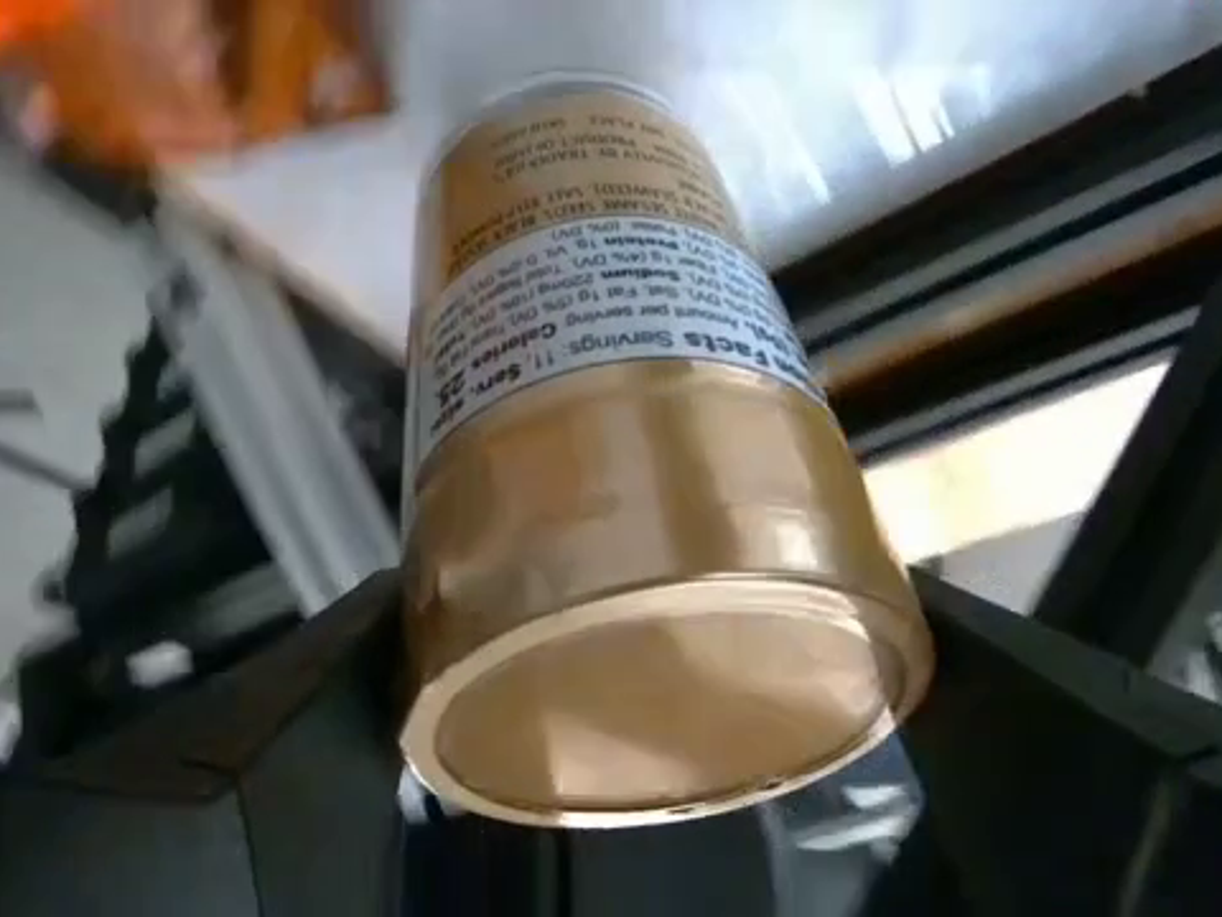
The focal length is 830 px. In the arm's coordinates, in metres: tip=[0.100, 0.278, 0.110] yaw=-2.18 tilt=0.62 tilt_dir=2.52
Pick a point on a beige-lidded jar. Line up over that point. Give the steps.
Beige-lidded jar: at (627, 485)
Spot straight below the gripper: (650, 603)
Gap right in the picture ≈ -0.005 m
Gap up in the picture ≈ 0.027 m
Picture right, in the arm's axes = (cos(yaw), sin(yaw)) = (cos(-2.18), sin(-2.18)) = (-0.572, -0.820)
Picture up, in the arm's axes = (-sin(yaw), cos(yaw)) = (0.820, -0.572)
Move = gap right * picture right + gap up * picture up = -0.005 * (-0.572, -0.820) + 0.027 * (0.820, -0.572) = (0.025, -0.011) m
Goal = tip + move = (0.100, 0.278) + (0.025, -0.011) = (0.125, 0.267) m
Length of the move = sqrt(0.025^2 + (-0.011)^2) = 0.027 m
Lined up before the move (within 0.02 m)? 0.027 >= 0.02, so no
